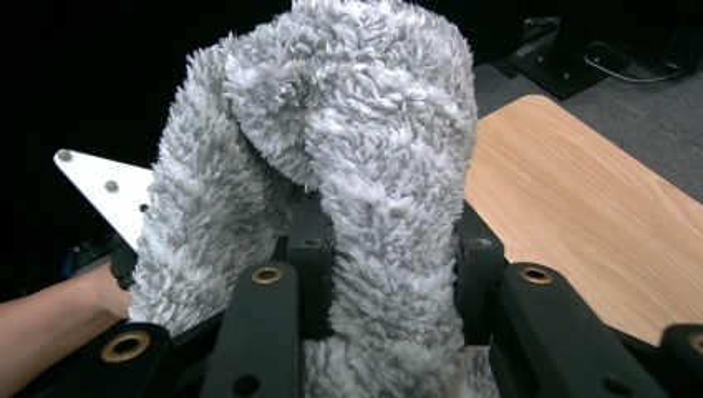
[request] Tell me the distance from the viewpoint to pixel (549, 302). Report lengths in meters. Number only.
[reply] 0.064
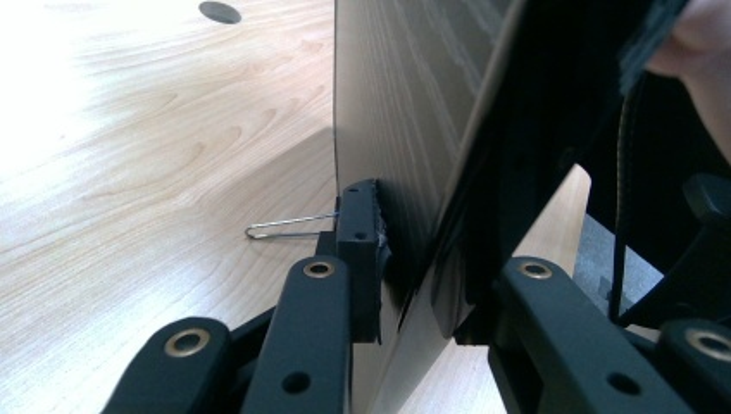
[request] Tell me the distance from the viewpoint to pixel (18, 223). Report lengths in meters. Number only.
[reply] 0.228
